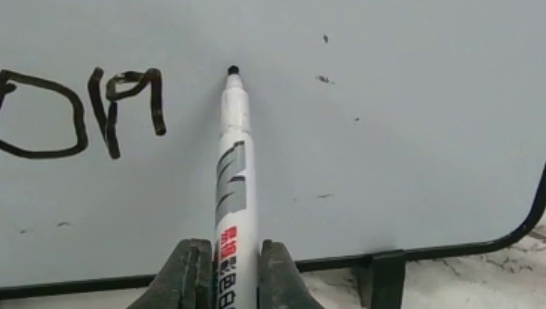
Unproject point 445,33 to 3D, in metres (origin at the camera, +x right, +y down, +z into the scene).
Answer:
(0.053, -0.037, 0.200)

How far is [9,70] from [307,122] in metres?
0.09

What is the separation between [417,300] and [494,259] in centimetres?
4.2

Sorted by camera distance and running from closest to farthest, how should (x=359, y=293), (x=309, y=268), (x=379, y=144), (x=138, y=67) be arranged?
1. (x=138, y=67)
2. (x=379, y=144)
3. (x=309, y=268)
4. (x=359, y=293)

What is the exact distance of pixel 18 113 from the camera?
19.6 cm

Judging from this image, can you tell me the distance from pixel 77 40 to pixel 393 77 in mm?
97

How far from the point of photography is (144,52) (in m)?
0.19

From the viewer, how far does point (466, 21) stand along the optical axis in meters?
0.20

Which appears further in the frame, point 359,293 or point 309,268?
point 359,293

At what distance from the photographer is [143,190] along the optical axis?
0.715ft

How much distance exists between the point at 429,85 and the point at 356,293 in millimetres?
104

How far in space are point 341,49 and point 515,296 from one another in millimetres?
152

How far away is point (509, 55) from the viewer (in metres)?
0.21

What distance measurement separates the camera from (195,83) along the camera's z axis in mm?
198

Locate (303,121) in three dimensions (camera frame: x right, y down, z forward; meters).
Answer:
(0.010, -0.011, 0.211)

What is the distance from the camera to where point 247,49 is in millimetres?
194

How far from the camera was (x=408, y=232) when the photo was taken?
0.24m

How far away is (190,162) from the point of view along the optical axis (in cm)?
21.4

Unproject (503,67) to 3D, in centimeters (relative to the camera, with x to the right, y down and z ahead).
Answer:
(7.5, -2.8, 21.0)

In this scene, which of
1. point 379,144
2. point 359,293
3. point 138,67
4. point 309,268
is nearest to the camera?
point 138,67

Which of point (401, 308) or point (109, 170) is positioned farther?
point (401, 308)

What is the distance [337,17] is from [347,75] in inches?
0.78
